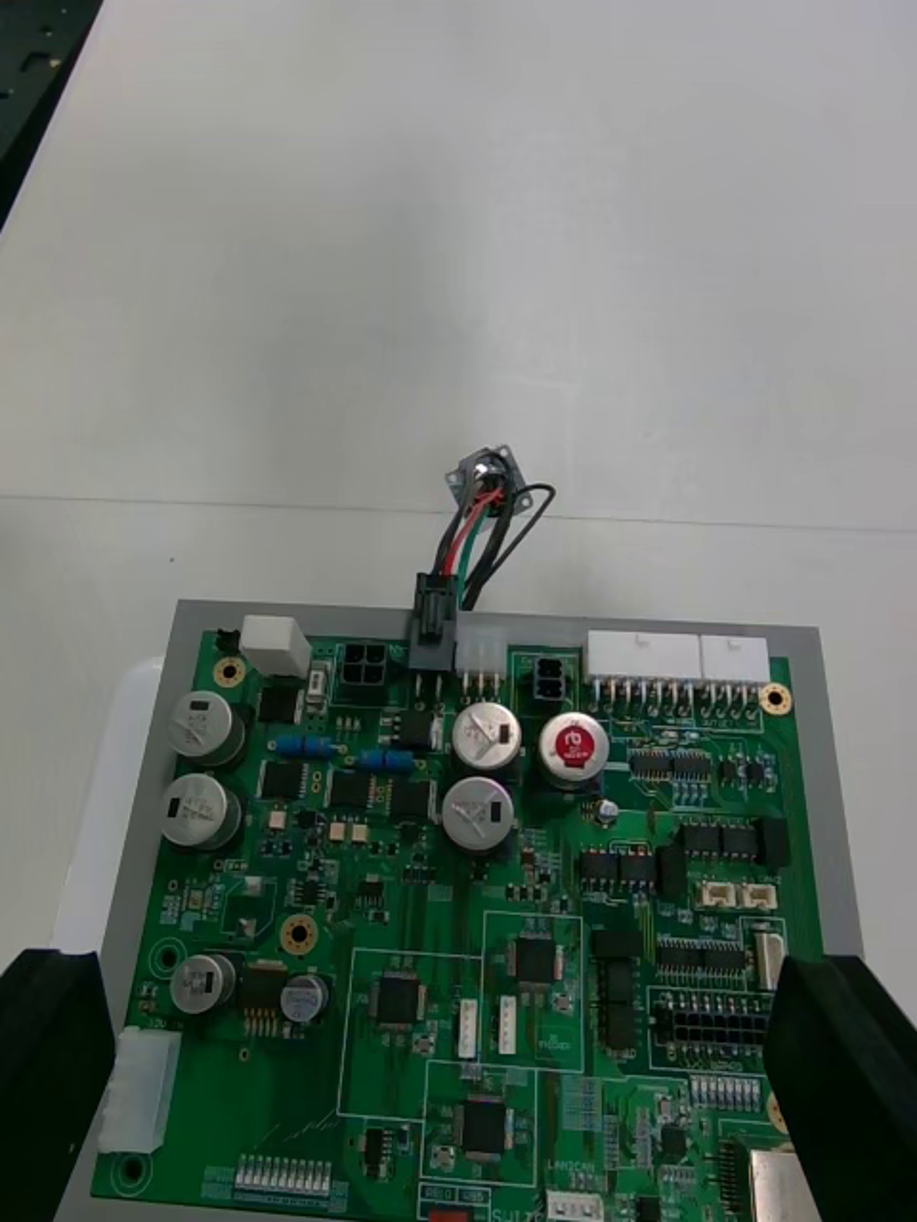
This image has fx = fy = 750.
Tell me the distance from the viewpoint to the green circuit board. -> The green circuit board sits about 18.5 cm away.
